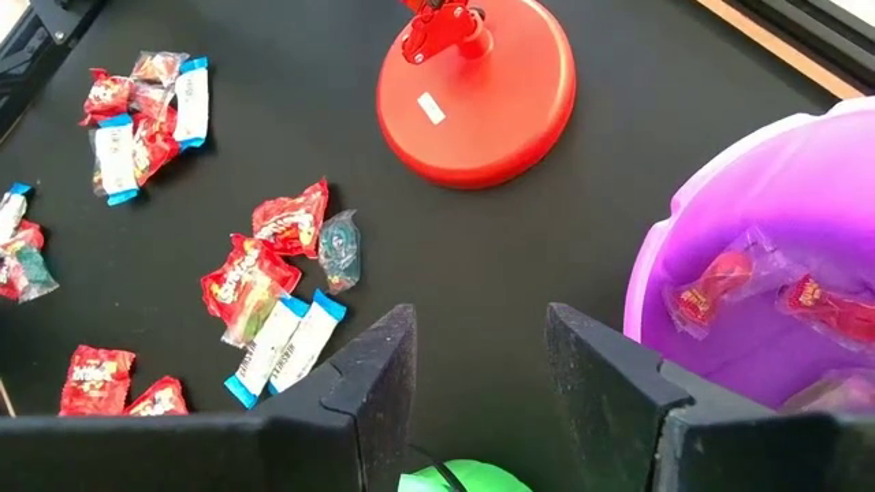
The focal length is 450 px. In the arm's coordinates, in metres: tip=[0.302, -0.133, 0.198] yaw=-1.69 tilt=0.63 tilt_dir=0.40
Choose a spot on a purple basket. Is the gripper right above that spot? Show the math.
Purple basket: at (766, 274)
Where the gripper would land: (568, 326)
Offset right in the picture ~ 0.113 m
Offset up in the picture ~ 0.029 m
Picture right, in the arm's axes = (cos(yaw), sin(yaw)) = (cos(-1.69), sin(-1.69)) = (-0.119, -0.993)
Picture up, in the arm's axes = (-sin(yaw), cos(yaw)) = (0.993, -0.119)
Move = offset right * picture right + offset up * picture up = 0.113 * (-0.119, -0.993) + 0.029 * (0.993, -0.119) = (0.015, -0.116) m
Goal = tip + move = (0.302, -0.133) + (0.015, -0.116) = (0.317, -0.249) m
Length of the move = sqrt(0.015**2 + (-0.116)**2) = 0.117 m
Lined up (within 0.02 m)? 0.117 >= 0.02, so no
